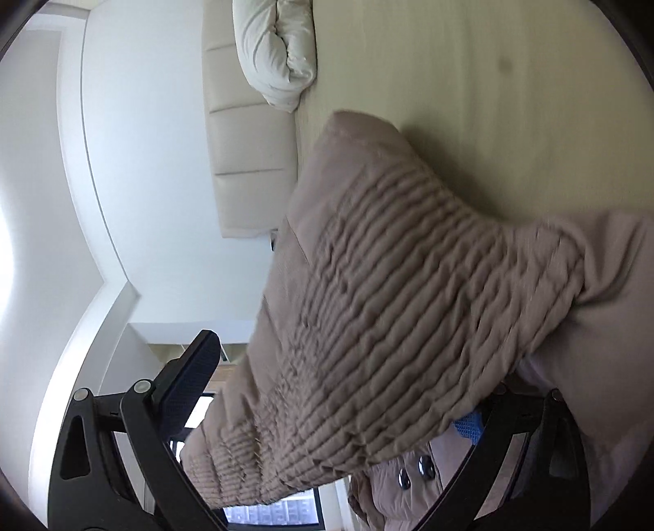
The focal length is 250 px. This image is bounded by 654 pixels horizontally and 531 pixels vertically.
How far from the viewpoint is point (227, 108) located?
1284 millimetres

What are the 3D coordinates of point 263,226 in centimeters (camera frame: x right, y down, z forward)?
(-43.7, -28.3, 180.4)

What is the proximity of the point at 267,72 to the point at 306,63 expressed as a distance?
12.4cm

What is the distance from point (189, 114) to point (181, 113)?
67 millimetres

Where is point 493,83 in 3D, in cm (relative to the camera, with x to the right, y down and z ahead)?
(12.0, -12.7, 11.0)

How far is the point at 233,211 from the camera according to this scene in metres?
1.711

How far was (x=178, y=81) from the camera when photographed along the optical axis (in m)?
1.193

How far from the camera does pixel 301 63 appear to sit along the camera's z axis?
0.562 m

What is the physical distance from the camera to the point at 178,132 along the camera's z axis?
1.435m

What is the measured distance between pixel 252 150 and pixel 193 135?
523 millimetres

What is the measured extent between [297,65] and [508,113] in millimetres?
697

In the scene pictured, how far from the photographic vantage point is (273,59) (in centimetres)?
55.5

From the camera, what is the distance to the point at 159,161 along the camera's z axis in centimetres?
154.3

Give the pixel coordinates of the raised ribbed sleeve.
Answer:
(388, 327)

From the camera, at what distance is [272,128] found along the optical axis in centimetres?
138.6
